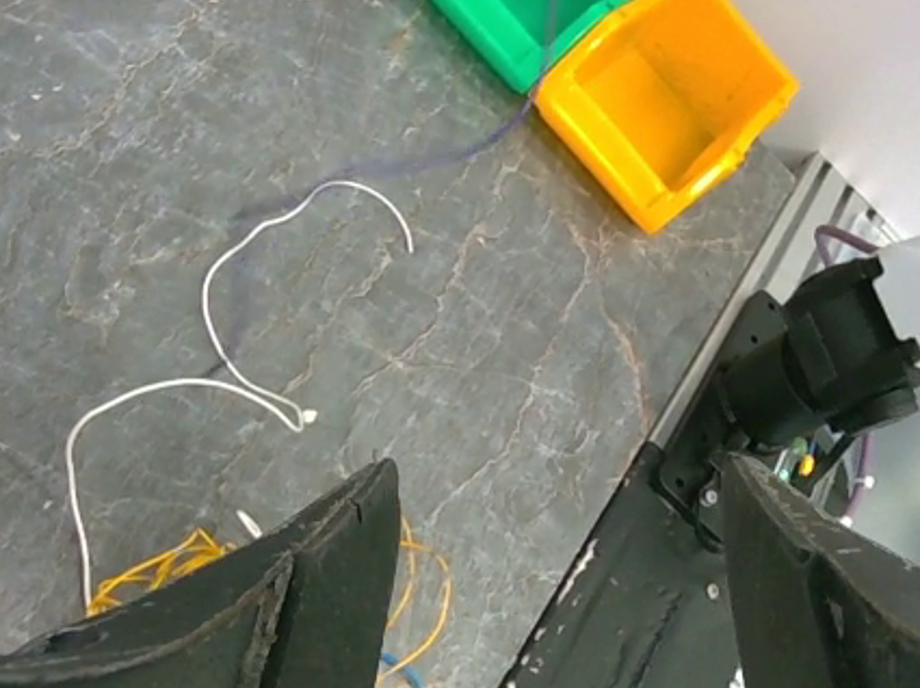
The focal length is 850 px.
the yellow bin measured width ... 12.3 centimetres.
the yellow bin depth value ... 66.5 centimetres.
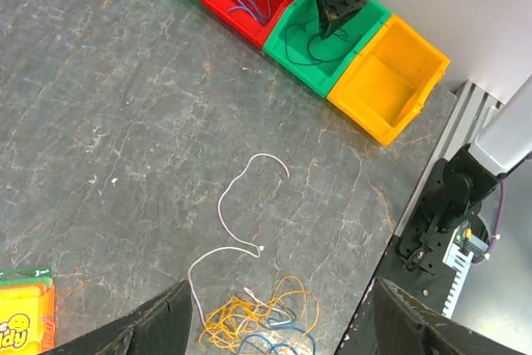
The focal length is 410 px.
the yellow bin depth value ... 68.8 centimetres.
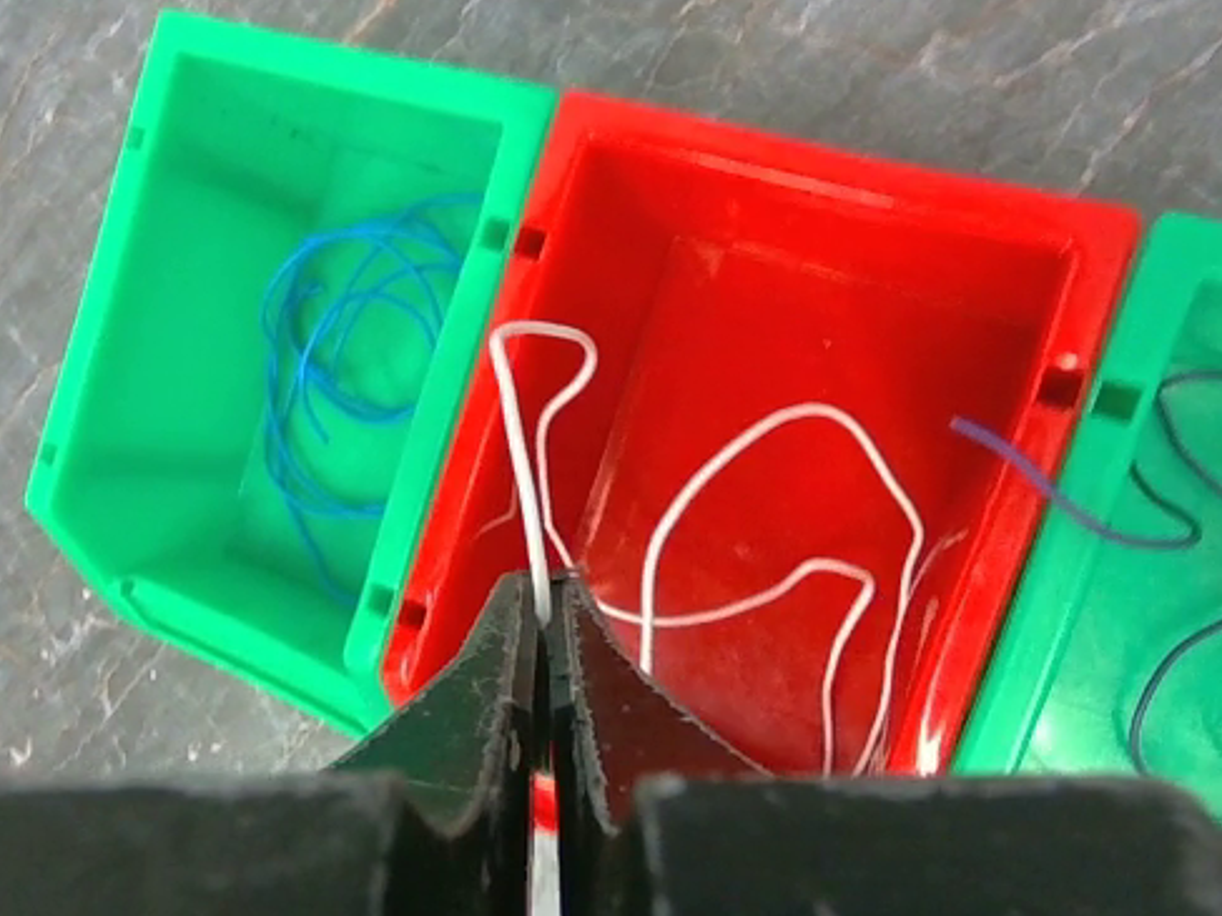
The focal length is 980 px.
the green bin located at (267, 139) depth value ... 28.7 centimetres.
